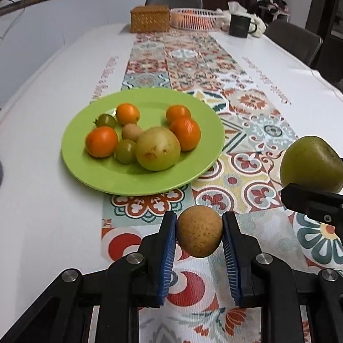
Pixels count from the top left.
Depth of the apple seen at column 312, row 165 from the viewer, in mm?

About 128 millimeters

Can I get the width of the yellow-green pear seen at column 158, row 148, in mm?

About 50 millimeters

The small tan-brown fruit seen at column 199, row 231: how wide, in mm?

About 24 millimeters

